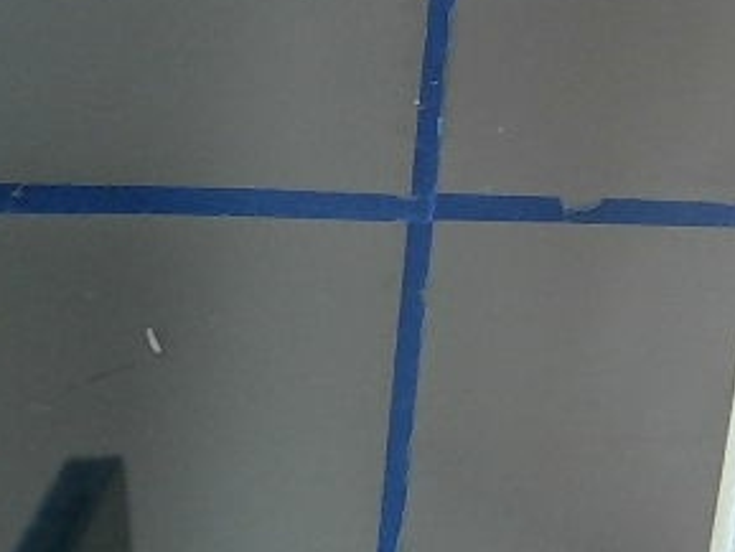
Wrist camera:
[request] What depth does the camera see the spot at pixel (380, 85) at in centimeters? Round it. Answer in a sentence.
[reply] The distance from the camera to the spot at pixel (380, 85) comes out to 41 cm.
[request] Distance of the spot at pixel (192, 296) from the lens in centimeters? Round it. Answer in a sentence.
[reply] Measured from the camera, the spot at pixel (192, 296) is 42 cm away.
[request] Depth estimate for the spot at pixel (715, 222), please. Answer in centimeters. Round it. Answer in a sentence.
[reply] The estimated depth of the spot at pixel (715, 222) from the camera is 46 cm.
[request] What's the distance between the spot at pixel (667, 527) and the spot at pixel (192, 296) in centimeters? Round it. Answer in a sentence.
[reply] The real-world distance between the spot at pixel (667, 527) and the spot at pixel (192, 296) is approximately 22 cm.
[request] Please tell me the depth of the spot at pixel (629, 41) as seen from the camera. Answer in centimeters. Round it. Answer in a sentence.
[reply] Looking through the camera, the spot at pixel (629, 41) is about 43 cm away.
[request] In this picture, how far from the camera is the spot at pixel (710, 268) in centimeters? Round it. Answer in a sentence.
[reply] The z-distance from the camera to the spot at pixel (710, 268) is 46 cm.
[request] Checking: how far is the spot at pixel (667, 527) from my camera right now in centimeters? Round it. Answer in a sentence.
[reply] Looking through the camera, the spot at pixel (667, 527) is about 48 cm away.
